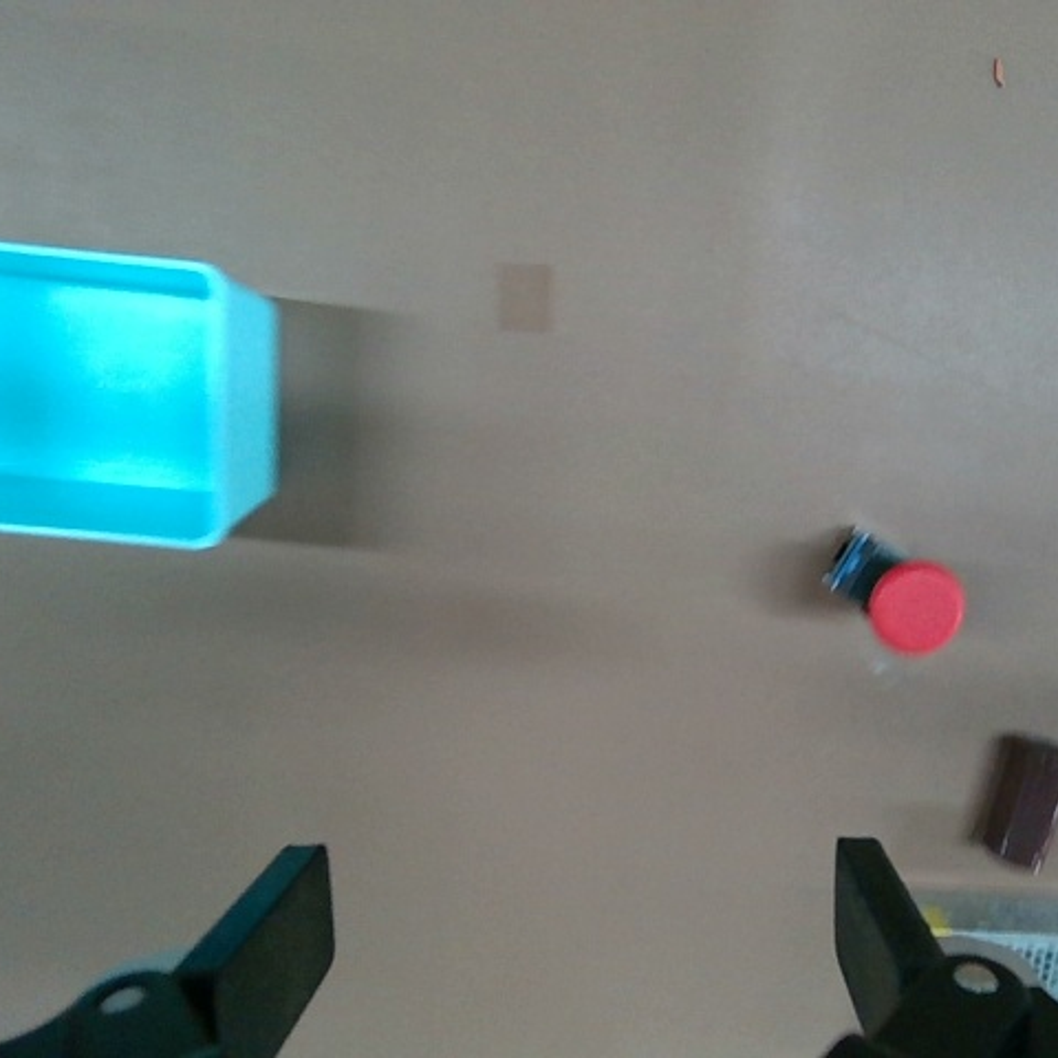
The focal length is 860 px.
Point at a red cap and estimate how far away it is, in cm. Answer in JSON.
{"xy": [915, 607], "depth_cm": 34.1}
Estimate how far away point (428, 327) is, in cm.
38.5
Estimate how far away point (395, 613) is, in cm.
41.1
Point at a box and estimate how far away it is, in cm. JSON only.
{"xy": [102, 384], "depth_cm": 38.4}
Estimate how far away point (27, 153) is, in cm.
36.5
